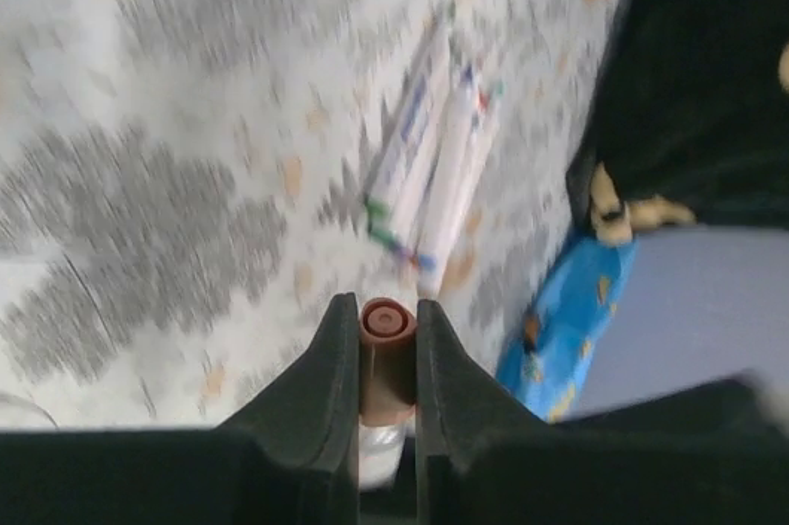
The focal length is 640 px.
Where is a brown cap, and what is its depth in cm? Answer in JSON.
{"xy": [389, 326], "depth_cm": 12.2}
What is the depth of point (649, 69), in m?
0.555
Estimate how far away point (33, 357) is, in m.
0.199
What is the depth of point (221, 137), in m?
0.232
